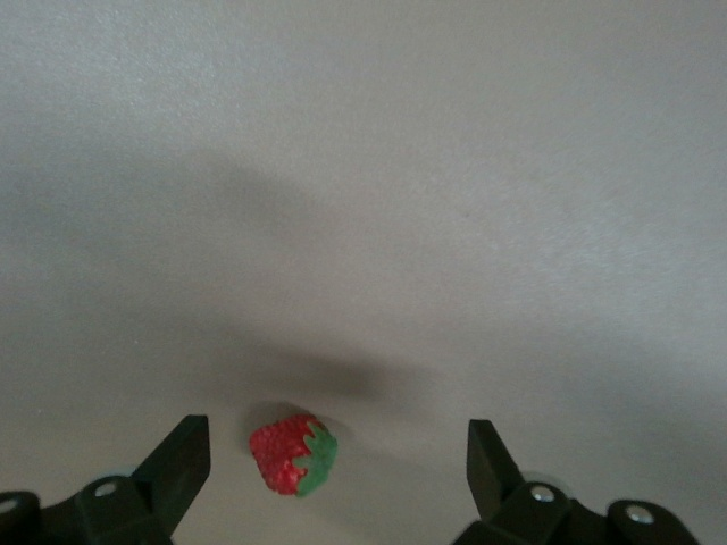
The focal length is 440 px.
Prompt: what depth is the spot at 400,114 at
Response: It's roughly 17.4 cm from the lens.

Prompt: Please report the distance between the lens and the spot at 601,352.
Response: Roughly 19.2 cm from the viewpoint.

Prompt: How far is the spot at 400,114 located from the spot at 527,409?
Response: I get 13.8 cm.

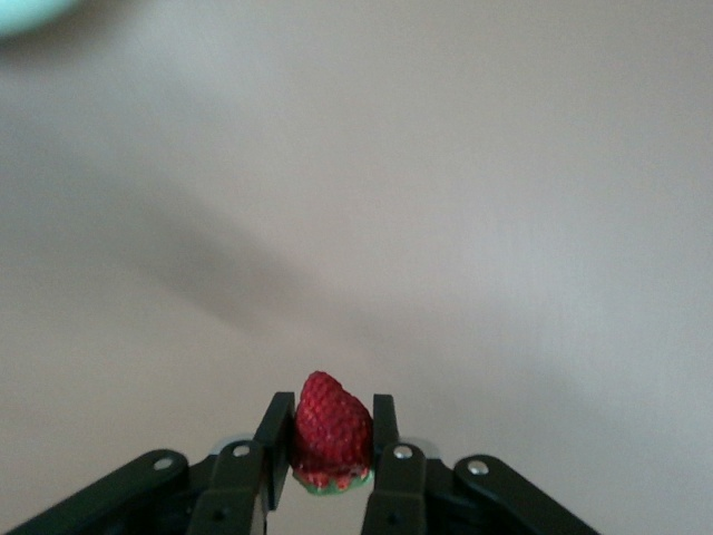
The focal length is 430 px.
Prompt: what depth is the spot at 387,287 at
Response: It's roughly 26.8 cm from the lens.

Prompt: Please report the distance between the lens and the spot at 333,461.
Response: Roughly 13.4 cm from the viewpoint.

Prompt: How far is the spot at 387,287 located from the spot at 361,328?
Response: I get 3.1 cm.

